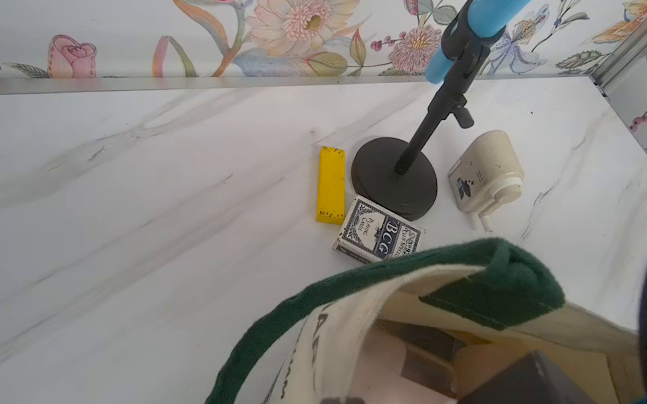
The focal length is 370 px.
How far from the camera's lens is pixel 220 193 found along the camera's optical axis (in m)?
0.400

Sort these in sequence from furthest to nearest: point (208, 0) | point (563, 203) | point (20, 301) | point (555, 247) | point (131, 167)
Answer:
1. point (563, 203)
2. point (555, 247)
3. point (208, 0)
4. point (131, 167)
5. point (20, 301)

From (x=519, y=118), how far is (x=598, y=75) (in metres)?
0.317

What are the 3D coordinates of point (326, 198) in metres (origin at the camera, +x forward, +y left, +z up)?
(0.411, -0.004, 0.004)

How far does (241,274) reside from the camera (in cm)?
36.3

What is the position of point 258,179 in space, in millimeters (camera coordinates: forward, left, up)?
(420, 70, 23)

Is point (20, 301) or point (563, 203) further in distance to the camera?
point (563, 203)

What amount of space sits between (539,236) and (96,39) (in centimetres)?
57.4

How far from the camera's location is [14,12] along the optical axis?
0.385 meters

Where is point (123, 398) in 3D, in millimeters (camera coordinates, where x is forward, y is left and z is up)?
(296, 155, -144)

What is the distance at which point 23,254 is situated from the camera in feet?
1.092

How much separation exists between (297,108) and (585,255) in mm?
425

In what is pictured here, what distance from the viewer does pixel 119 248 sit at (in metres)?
0.351

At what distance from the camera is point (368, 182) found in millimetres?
432

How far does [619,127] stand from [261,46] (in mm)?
632

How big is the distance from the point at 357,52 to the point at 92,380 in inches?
18.33

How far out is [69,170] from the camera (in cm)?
37.8

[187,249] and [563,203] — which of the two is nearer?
[187,249]

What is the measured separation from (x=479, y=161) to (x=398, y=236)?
0.132 m

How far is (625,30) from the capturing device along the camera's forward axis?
0.658m

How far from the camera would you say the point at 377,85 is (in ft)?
1.776

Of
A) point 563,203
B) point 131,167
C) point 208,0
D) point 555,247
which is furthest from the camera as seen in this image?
point 563,203

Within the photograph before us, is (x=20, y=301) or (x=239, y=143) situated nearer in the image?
(x=20, y=301)
